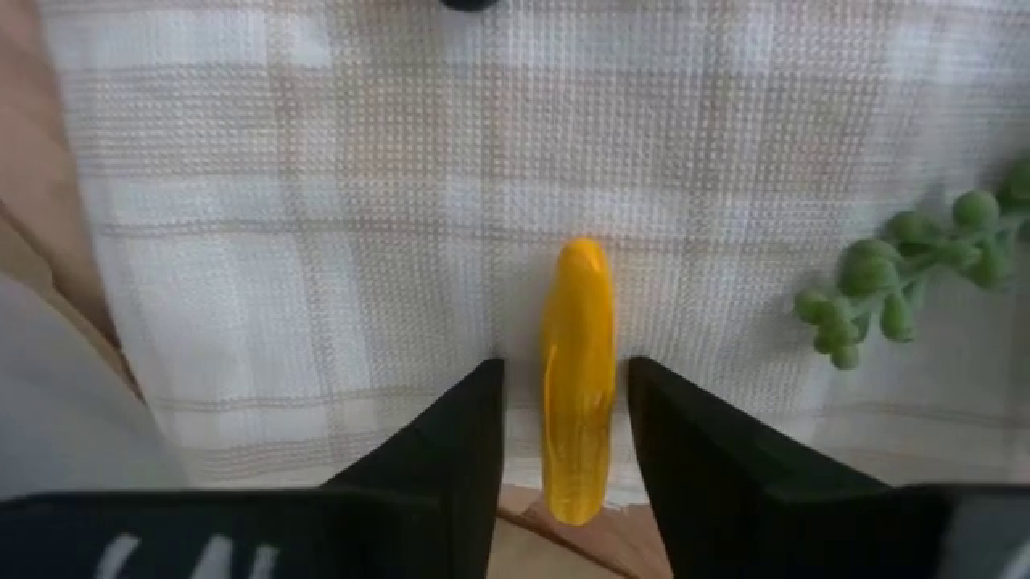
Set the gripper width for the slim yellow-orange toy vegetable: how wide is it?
1.4 cm
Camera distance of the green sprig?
9.6 cm
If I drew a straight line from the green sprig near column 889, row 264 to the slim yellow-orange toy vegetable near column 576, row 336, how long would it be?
5.9 cm
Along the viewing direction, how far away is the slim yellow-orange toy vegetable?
9.8 cm
